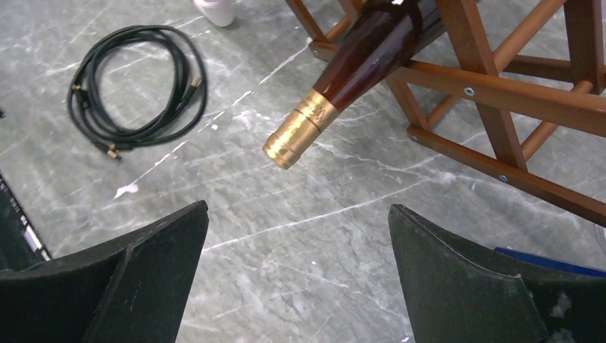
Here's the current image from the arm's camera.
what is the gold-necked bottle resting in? It's lying in the brown wooden rack with its neck sticking out.
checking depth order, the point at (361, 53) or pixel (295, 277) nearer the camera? the point at (361, 53)
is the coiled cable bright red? No, the coiled cable is dark, close to black or deep green.
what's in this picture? A gripper's two dark fingers over a grey marble-look surface, with a gold-necked bottle in a wooden rack, a coiled cable and a few partly visible items around the edges.
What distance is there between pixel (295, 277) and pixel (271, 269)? approximately 3.0 centimetres
